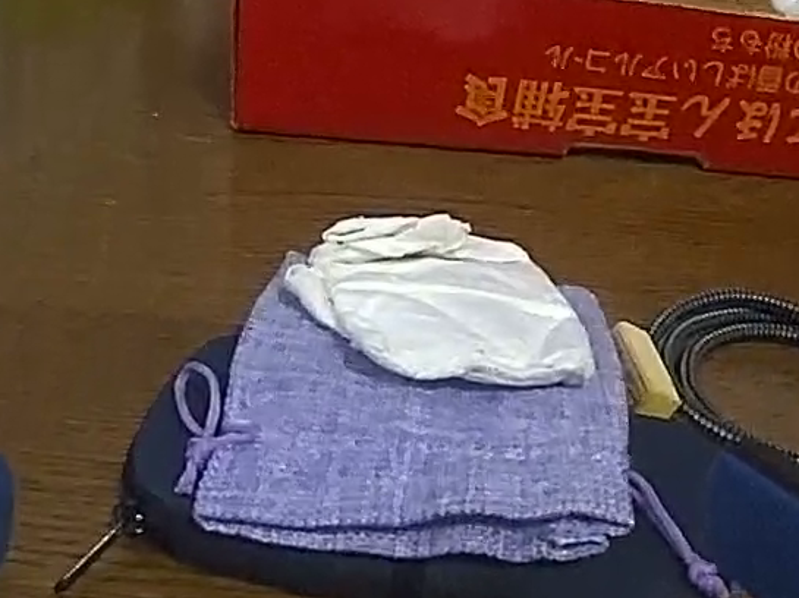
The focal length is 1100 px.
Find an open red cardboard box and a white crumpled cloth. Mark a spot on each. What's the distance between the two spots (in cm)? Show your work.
Open red cardboard box: at (604, 84), depth ≈ 41.4 cm
White crumpled cloth: at (444, 304), depth ≈ 28.2 cm
Offset in the image plane ≈ 10.0 cm
Depth offset = 41.4 - 28.2 = 13.2 cm
Distance = √(offset in the image plane² + depth offset²) = √(10.0² + 13.2²) = 16.6 cm
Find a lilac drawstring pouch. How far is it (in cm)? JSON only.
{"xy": [414, 438], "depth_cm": 23.5}
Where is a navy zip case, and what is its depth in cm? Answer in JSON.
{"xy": [459, 584], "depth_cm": 21.8}
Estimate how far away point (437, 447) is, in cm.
23.3
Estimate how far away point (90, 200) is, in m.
0.381
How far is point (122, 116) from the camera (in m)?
0.436
